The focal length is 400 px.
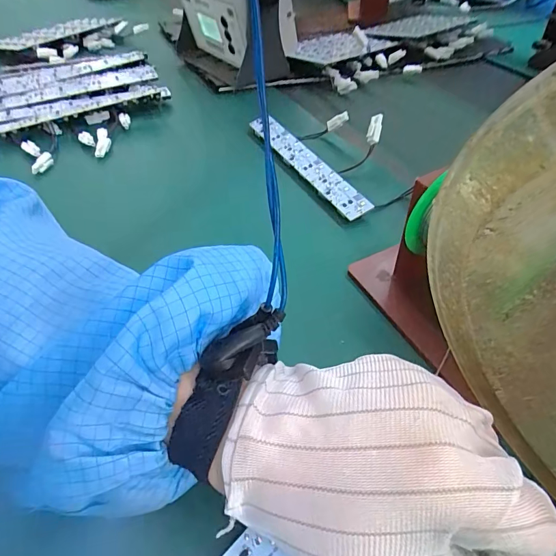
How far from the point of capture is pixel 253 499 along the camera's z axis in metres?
0.139

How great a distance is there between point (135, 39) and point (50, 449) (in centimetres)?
71.4

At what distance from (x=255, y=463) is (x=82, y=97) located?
485 mm

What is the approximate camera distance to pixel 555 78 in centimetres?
9.0

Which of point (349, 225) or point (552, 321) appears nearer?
point (552, 321)

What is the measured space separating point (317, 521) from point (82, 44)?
2.586ft

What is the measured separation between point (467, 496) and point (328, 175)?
0.294 metres

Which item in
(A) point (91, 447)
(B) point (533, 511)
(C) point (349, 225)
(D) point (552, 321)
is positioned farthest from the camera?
(C) point (349, 225)

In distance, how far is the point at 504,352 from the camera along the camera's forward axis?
0.181m

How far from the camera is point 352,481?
4.91 inches

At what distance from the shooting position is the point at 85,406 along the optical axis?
0.440ft

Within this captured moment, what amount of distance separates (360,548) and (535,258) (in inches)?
4.73

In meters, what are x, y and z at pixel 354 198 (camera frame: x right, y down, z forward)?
(0.065, -0.067, 0.342)

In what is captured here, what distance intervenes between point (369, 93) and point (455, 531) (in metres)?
0.571

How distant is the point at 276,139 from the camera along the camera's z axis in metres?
0.415

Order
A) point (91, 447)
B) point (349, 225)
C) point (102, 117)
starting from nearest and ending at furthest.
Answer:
point (91, 447)
point (349, 225)
point (102, 117)

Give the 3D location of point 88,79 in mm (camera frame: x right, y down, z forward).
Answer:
(-235, -246, 503)

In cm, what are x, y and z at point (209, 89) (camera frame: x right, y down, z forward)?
(-9.2, -25.4, 54.5)

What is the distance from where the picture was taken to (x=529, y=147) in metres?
0.105

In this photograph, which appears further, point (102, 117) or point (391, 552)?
point (102, 117)

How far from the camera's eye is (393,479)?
12.1cm

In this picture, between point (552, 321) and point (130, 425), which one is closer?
point (130, 425)

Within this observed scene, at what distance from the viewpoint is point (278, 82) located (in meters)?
0.551
